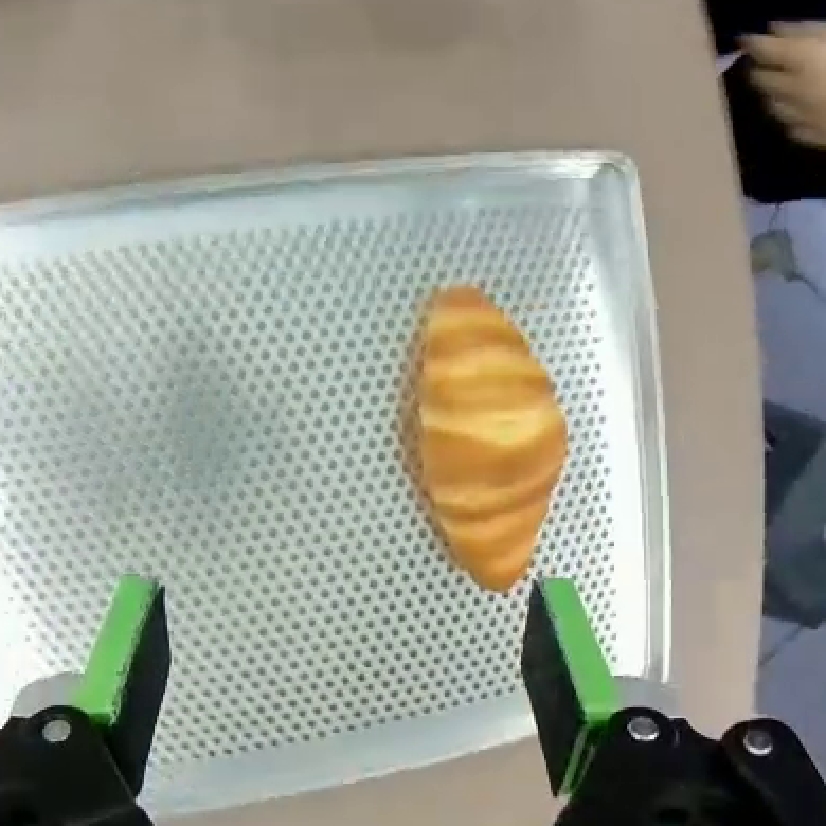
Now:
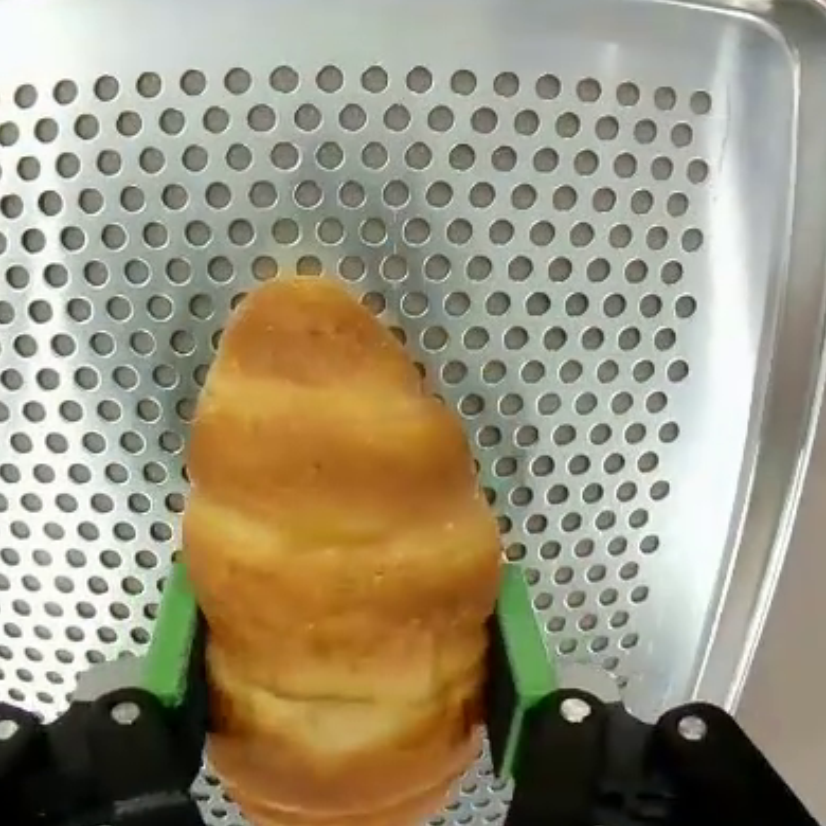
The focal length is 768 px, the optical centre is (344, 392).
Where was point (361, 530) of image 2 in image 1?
[509, 352]
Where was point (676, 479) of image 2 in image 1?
[605, 361]
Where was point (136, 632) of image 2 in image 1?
[389, 468]
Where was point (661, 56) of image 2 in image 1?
[565, 191]
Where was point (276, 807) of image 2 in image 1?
[495, 482]
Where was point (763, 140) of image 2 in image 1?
[608, 216]
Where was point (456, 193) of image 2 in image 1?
[500, 253]
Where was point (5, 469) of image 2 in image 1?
[328, 390]
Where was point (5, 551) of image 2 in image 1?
[325, 434]
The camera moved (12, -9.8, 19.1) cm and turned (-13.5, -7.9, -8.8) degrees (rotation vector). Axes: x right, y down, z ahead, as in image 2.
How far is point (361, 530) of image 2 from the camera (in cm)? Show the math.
Match in image 1: (509, 352)
Lens distortion: small
Without the rotation = (509, 352) rotated by (13.5, 7.9, 8.8) degrees = (652, 197)
Disparity in y = 197 − 530 = -333 px
Pixels from centre = 197 − 392 = -195 px
Depth = (focal length × move down − pixels from centre × move ahead) ÷ disparity = (768 × (-9.8) − (-195) × 19.1) ÷ (-333) = (-7526.4 − (-3724.5)) ÷ (-333) = -3801.9 ÷ (-333) = 11.4 cm
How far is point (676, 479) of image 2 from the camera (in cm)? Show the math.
Match in image 1: (605, 361)
Lens distortion: too large to triangulate
Depth by eye ≈ 16.0 cm
